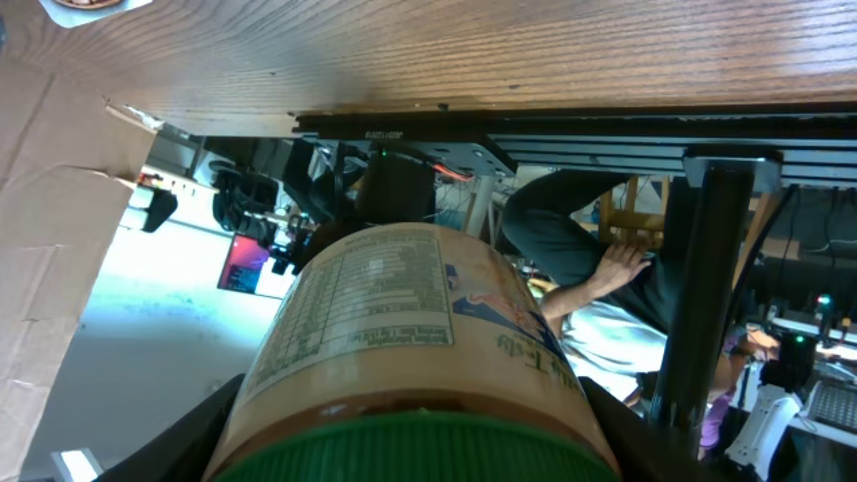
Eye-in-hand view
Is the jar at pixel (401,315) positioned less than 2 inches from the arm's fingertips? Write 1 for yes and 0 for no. 1
